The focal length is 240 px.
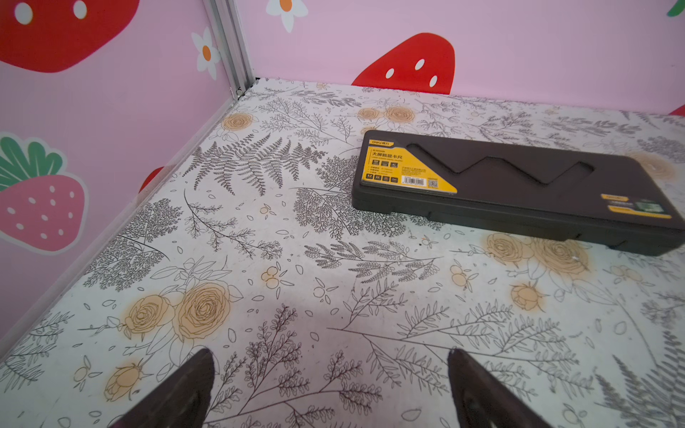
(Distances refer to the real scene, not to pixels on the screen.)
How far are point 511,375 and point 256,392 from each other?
155 mm

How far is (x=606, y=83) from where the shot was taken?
0.324 m

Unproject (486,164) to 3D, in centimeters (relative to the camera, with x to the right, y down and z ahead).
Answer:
(14.1, -5.1, 21.8)

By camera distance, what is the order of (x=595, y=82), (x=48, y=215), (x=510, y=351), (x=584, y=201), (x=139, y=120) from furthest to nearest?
(x=595, y=82) > (x=139, y=120) > (x=48, y=215) > (x=584, y=201) > (x=510, y=351)

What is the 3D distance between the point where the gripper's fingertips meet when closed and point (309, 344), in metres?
0.070

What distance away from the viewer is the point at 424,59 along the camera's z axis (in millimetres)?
355

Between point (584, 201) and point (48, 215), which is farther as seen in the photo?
point (48, 215)

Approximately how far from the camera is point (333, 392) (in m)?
0.143

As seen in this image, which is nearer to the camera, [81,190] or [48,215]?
[48,215]

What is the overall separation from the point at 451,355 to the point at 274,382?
0.352ft

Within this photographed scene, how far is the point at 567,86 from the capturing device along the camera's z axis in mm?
337

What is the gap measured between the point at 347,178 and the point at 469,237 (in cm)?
12.4

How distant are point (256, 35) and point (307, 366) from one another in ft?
1.478

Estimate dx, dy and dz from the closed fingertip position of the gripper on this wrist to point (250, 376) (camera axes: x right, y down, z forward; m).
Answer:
(-0.050, 0.038, 0.055)

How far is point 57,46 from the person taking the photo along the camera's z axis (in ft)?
0.679

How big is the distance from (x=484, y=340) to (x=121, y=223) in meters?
0.376

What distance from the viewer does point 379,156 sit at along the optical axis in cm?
22.7

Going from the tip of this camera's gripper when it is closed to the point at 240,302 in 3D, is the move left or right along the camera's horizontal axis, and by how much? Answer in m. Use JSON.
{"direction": "left", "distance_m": 0.067}

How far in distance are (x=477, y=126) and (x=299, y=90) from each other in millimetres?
256

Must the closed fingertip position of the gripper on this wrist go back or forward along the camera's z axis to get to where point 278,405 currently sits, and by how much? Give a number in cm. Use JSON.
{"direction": "forward", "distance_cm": 4.6}

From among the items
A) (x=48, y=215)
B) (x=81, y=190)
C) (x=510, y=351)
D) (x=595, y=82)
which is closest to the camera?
(x=510, y=351)

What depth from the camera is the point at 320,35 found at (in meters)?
0.366

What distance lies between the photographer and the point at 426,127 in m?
0.299

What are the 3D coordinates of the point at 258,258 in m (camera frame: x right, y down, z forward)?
(-0.062, 0.026, 0.198)

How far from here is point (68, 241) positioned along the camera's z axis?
23.5cm

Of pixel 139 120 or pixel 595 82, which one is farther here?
pixel 595 82

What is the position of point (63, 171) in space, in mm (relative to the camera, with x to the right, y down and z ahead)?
(-251, -47, 223)
